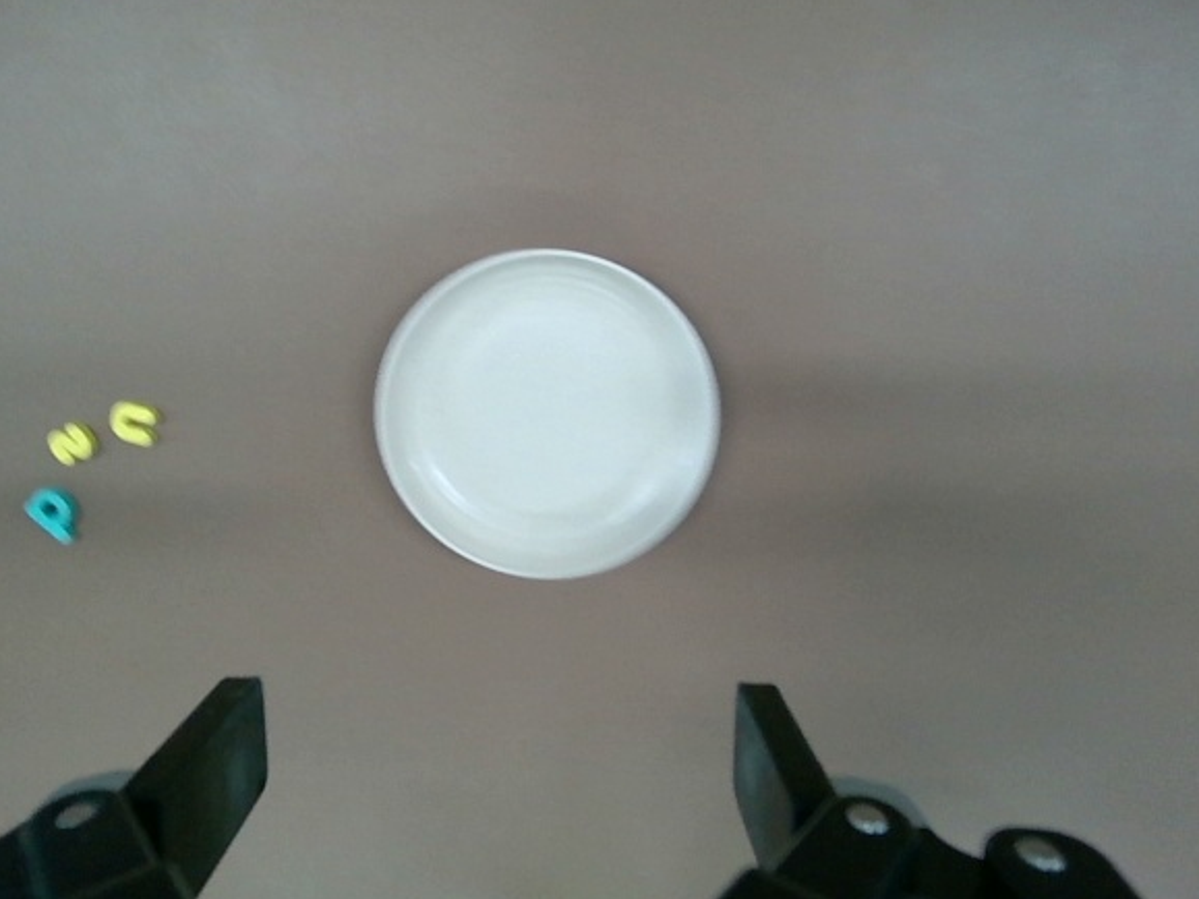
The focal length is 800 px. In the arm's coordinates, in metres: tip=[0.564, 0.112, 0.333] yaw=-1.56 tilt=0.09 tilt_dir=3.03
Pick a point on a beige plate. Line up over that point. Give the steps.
Beige plate: pixel (549, 413)
Going straight down, the gripper lands at: (542, 394)
Offset right in the picture ~ 0.004 m
Offset up in the picture ~ -0.011 m
Picture right, in the arm's axes = (cos(yaw), sin(yaw)) = (cos(-1.56), sin(-1.56)) = (0.011, -1.000)
Picture up, in the arm's axes = (-sin(yaw), cos(yaw)) = (1.000, 0.011)
Move = offset right * picture right + offset up * picture up = 0.004 * (0.011, -1.000) + (-0.011) * (1.000, 0.011) = (-0.011, -0.004) m
Goal = tip + move = (0.564, 0.112) + (-0.011, -0.004) = (0.553, 0.108) m
Length of the move = sqrt((-0.011)**2 + (-0.004)**2) = 0.012 m
Already lined up (within 0.02 m)? 0.012 < 0.02, so yes
